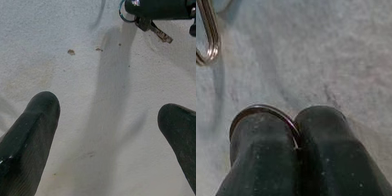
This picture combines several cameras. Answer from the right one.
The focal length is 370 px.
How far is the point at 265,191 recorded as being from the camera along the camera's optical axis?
0.065m

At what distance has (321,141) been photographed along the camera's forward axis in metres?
0.091

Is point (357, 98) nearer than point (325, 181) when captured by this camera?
No

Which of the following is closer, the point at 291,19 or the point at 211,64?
the point at 291,19

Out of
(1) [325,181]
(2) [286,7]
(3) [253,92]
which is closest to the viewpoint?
(1) [325,181]

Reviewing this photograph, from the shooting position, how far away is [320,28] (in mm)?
93

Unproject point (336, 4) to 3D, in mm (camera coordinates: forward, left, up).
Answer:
(88, -10, 22)

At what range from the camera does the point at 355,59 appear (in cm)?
9.3

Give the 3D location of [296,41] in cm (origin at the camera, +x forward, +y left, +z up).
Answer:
(9.9, 0.0, 1.5)

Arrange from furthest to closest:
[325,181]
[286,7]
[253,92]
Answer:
[253,92], [286,7], [325,181]

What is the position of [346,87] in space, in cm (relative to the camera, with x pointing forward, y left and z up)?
(9.9, -1.4, 0.3)

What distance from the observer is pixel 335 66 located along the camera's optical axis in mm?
97

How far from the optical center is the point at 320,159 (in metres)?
0.084

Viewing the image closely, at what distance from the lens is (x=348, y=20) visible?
0.089 metres

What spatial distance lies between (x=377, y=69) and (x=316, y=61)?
0.054ft

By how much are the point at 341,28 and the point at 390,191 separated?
40 mm

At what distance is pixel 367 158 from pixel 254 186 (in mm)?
33

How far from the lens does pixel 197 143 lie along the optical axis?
0.147 meters

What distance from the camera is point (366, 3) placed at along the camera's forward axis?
0.085 m

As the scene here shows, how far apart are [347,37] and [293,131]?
3.1 centimetres

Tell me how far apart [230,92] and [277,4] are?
0.038 meters

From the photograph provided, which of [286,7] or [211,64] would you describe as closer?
[286,7]
